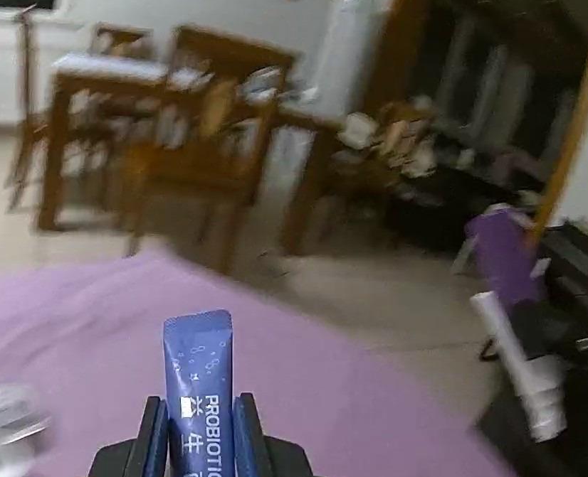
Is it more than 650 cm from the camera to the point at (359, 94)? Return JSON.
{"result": false}

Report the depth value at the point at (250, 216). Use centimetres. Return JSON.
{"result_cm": 286.4}

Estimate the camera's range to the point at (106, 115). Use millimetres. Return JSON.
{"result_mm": 2530}

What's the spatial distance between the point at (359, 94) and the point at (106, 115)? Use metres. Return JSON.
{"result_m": 2.322}

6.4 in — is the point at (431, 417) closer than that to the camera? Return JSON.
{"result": false}

